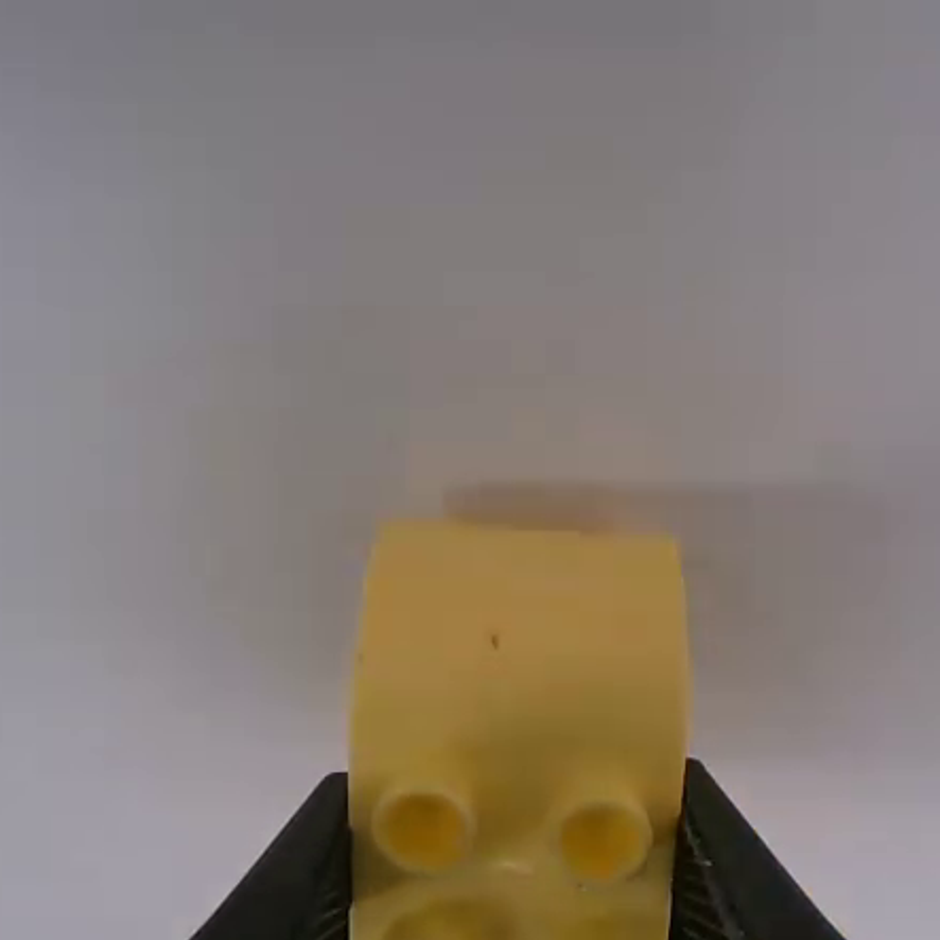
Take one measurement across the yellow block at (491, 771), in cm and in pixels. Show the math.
Real size ≈ 3.1 cm
Endpoints: (351, 763), (681, 783)
Size in the image = √((681 − 351)² + (783 − 763)²) = 331 px
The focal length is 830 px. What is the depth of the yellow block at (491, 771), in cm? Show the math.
Depth = focal length × real size ÷ size in the image = 830 × 3.1 ÷ 331 = 7.8 cm
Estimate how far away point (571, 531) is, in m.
0.10
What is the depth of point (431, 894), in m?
0.08
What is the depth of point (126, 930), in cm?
14.6
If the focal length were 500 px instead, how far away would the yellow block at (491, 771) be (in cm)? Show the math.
Depth = focal length × real size ÷ size in the image = 500 × 3.1 ÷ 331 = 4.7 cm
